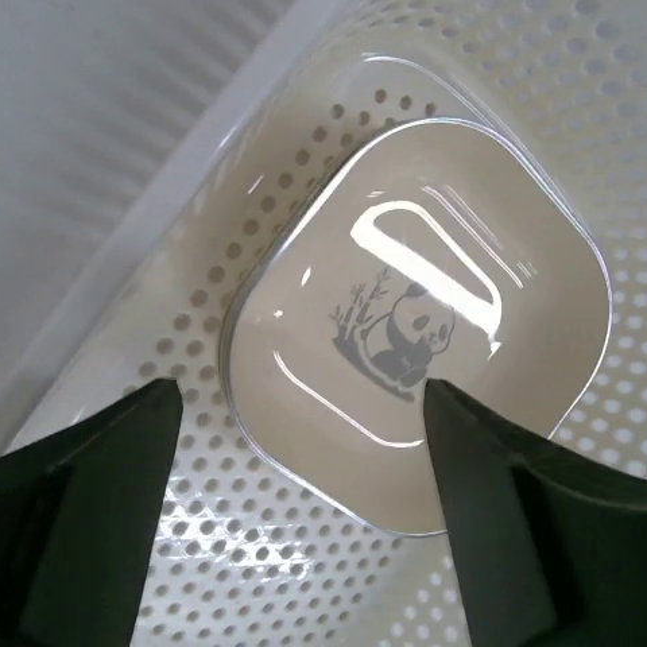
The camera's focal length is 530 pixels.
<question>Which direction of camera yaw, right or left, would bring the cream-white basket located at (618, 93) closer to the middle of the image?</question>
<answer>right</answer>
<question>If a pan meant to centre the cream-white basket located at (618, 93) went the right way but far too far, which edge of the view would the cream-white basket located at (618, 93) drift toward, left or right?</question>
<answer>left</answer>
